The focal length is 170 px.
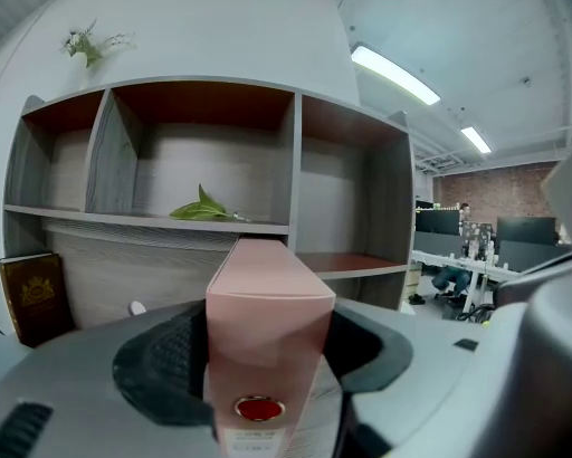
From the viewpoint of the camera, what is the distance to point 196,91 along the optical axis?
18.7 centimetres

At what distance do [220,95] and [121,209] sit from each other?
0.892ft

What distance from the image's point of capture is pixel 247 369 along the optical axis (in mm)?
89

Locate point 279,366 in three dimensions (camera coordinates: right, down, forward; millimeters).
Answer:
(-2, 88, 92)

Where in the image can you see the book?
(32,293)

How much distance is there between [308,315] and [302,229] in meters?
0.286

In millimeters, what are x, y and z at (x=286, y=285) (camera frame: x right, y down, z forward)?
(1, 34, 99)

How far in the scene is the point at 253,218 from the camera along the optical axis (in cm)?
33.8

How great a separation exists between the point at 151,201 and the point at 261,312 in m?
0.335

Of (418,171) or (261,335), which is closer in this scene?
(261,335)

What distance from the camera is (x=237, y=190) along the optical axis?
1.065ft

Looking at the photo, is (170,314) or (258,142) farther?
(258,142)

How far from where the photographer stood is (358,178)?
403 millimetres

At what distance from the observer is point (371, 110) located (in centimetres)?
211.9

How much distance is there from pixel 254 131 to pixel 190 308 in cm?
35.0

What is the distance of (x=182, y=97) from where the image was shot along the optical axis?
0.196 metres

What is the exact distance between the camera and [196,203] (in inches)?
8.91

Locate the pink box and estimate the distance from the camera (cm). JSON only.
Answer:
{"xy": [267, 290], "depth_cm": 8.9}
